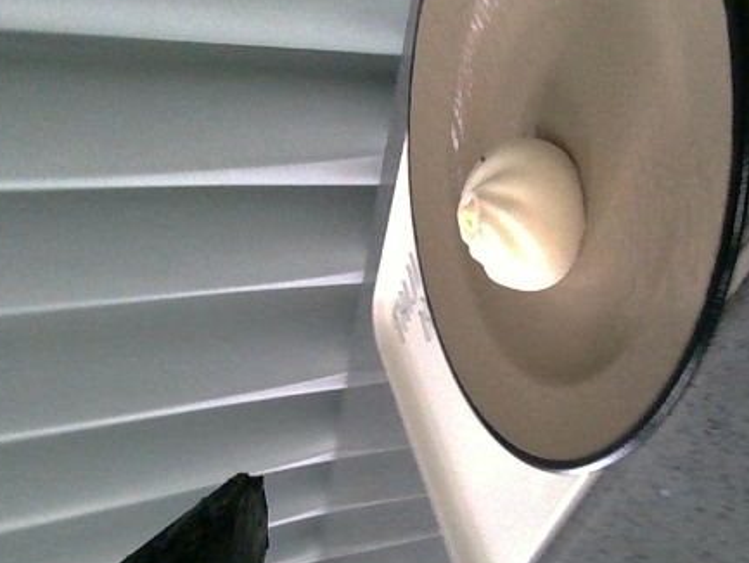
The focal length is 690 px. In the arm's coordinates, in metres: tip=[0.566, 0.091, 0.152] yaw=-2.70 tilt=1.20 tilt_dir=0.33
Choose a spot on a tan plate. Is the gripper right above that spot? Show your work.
Tan plate: pixel (578, 33)
Where the gripper would land: right of the image
Offset right in the image ≈ -0.159 m
Offset up in the image ≈ 0.062 m
Image right, in the arm's axes = (cos(yaw), sin(yaw)) = (cos(-2.70), sin(-2.70)) = (-0.904, -0.427)
Image up, in the arm's axes = (-sin(yaw), cos(yaw)) = (0.427, -0.904)
Move = offset right × image right + offset up × image up = -0.159 × (-0.904, -0.427) + 0.062 × (0.427, -0.904) = (0.170, 0.012) m
New position = tip + move = (0.566, 0.091) + (0.170, 0.012) = (0.736, 0.103) m
Distance to move = √(0.170² + 0.012²) = 0.170 m
Lined up (within 0.02 m)? 0.170 ≥ 0.02, so no
